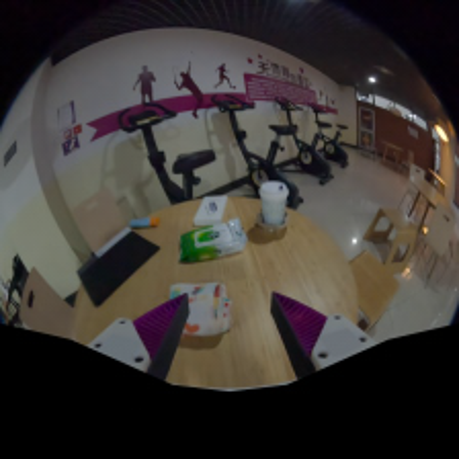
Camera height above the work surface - 387 mm
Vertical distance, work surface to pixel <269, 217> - 58 mm
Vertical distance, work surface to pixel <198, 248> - 34 mm
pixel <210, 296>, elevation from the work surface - 69 mm
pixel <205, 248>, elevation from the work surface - 34 mm
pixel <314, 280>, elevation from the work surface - 0 mm
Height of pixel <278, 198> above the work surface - 133 mm
